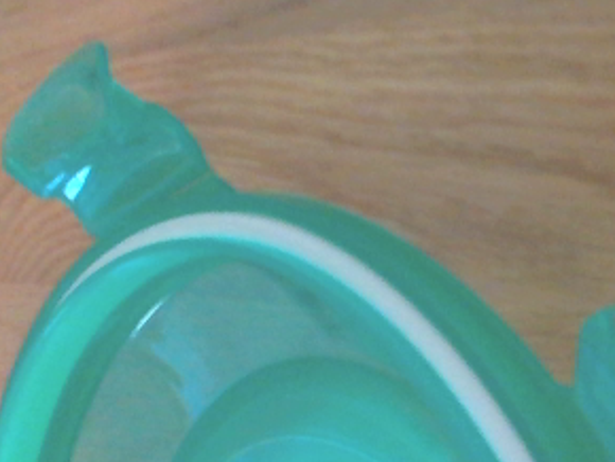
* **the surface at (501, 202) depth:** 21 cm
* **the surface at (370, 210)–the surface at (501, 202) distance:** 3 cm
* **real distance the surface at (302, 136) to the surface at (526, 301):** 6 cm
* **the surface at (370, 210) depth estimate:** 23 cm
* **the surface at (526, 301) camera depth:** 21 cm
* **the surface at (403, 94) ↔ the surface at (613, 278) distance:** 5 cm
* **the surface at (613, 278) range from camera:** 20 cm
* **the surface at (569, 204) vs the surface at (302, 136) farther:** the surface at (302, 136)
